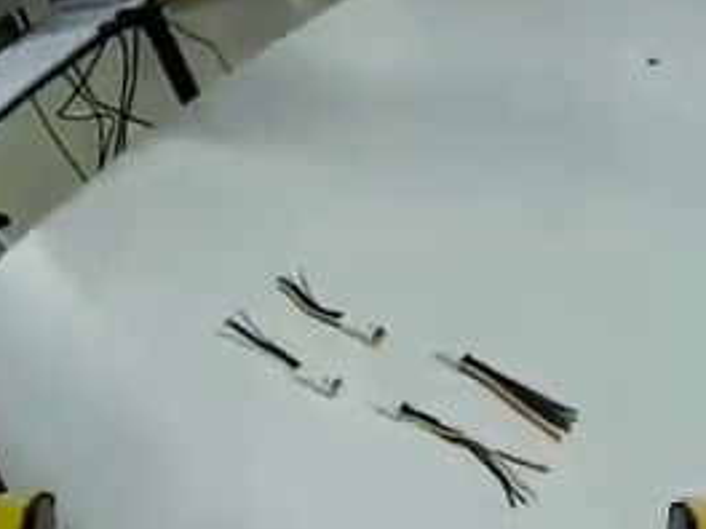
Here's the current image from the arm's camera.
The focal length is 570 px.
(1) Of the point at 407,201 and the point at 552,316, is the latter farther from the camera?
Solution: No
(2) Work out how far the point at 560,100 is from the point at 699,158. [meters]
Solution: 0.139
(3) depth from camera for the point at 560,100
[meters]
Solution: 0.445
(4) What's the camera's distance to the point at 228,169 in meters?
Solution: 0.513
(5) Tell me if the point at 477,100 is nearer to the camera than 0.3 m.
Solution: No
